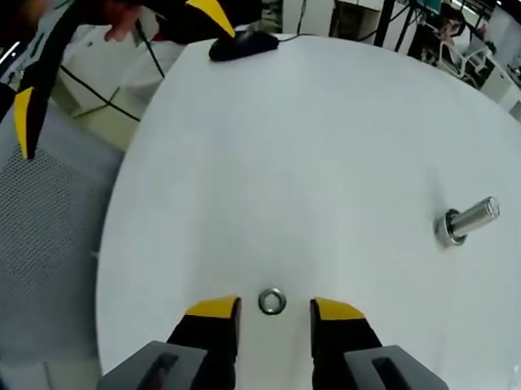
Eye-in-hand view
### What's the minimum gripper opening that fits around the small steel washer at column 271, row 300?
0.018 m.

### How far off is the small steel washer at column 271, row 300 from whoever took this picture?
0.130 m.

